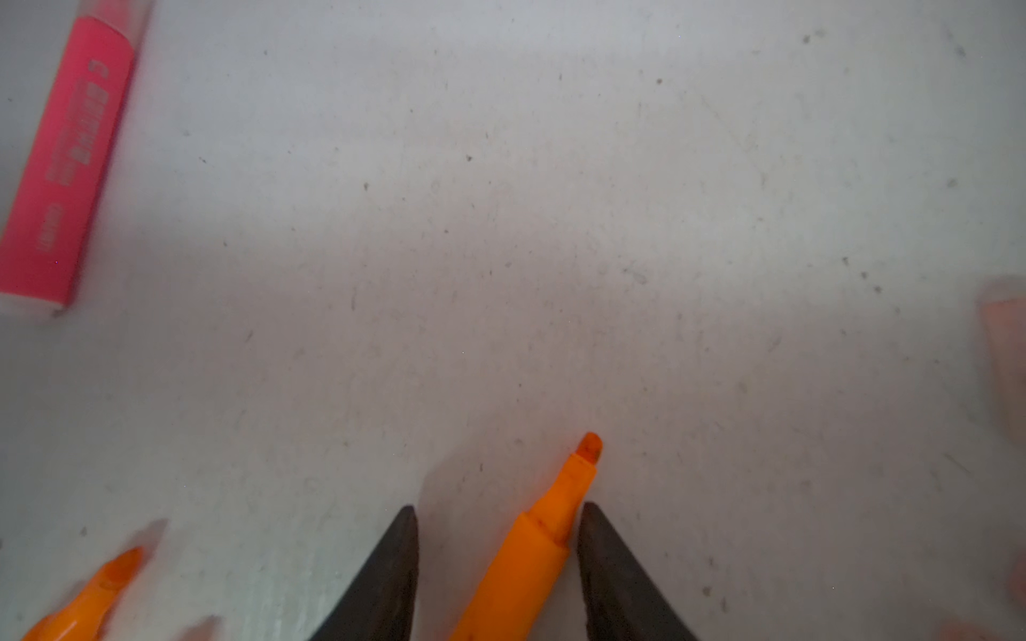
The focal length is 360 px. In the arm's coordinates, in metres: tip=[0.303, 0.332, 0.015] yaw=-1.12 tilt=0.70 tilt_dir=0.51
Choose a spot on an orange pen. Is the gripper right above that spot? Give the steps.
Orange pen: pixel (533, 560)
Where the gripper would land: (499, 517)
Error right in the image ≈ 0.009 m
Error up in the image ≈ -0.006 m
Image right, in the arm's axes = (cos(yaw), sin(yaw)) = (cos(-1.12), sin(-1.12)) = (0.436, -0.900)
Image up, in the arm's axes = (-sin(yaw), cos(yaw)) = (0.900, 0.436)
Move = error right × image right + error up × image up = 0.009 × (0.436, -0.900) + (-0.006) × (0.900, 0.436) = (-0.001, -0.011) m
New position = tip + move = (0.303, 0.332) + (-0.001, -0.011) = (0.302, 0.321) m
Length of the move = √((-0.001)² + (-0.011)²) = 0.011 m
Lined up (within 0.02 m)? 0.011 < 0.02, so yes
